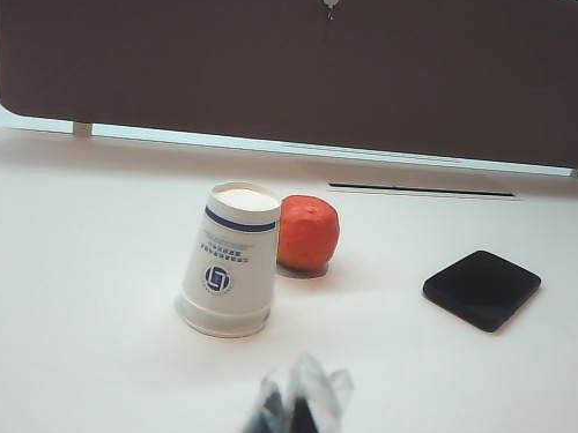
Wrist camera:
What is the separation between the fingertips and the orange fruit?
Answer:
381 mm.
